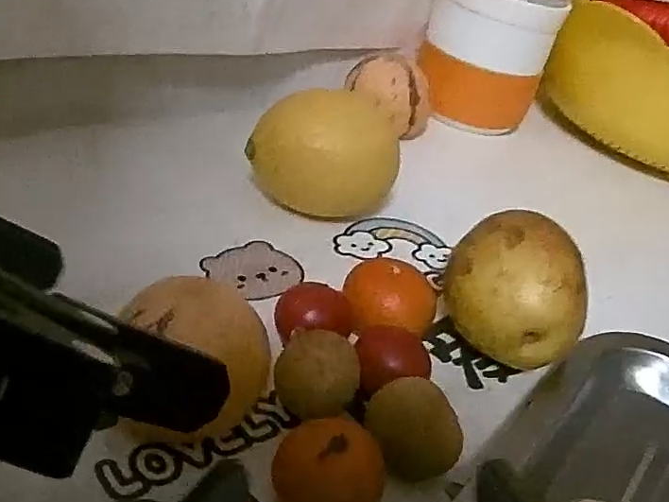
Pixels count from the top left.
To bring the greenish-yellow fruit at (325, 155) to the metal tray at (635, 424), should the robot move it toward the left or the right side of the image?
Right

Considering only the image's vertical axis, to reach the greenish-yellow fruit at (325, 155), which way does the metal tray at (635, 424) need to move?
Up

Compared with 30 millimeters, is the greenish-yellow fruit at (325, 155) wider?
Yes

